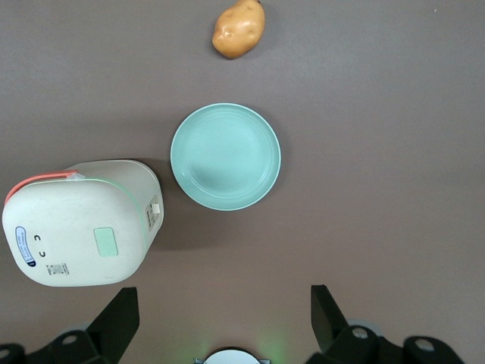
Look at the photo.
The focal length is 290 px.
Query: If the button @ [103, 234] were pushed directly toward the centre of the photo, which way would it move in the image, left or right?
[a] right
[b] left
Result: a
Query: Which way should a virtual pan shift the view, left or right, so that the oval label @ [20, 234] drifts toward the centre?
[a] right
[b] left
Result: b
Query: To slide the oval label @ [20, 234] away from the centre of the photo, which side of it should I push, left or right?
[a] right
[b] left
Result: a
